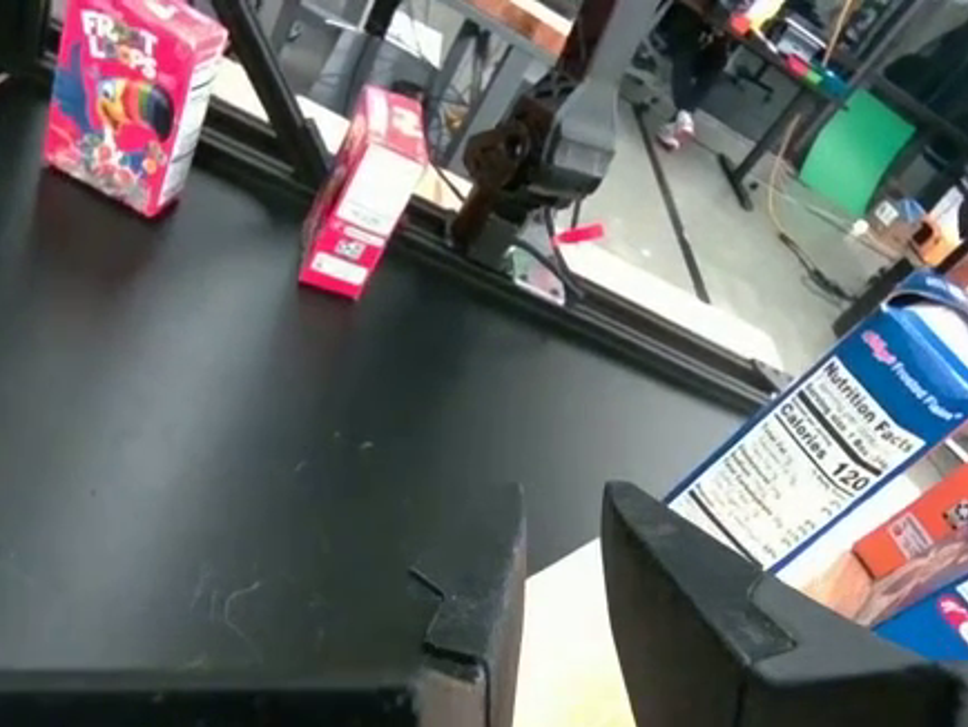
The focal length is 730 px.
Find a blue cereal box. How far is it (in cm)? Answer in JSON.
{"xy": [886, 393], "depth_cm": 19.4}
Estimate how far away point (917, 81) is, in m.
4.496
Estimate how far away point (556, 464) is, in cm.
50.9
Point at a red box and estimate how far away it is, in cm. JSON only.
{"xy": [143, 45], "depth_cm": 40.2}
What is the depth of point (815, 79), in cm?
391.3
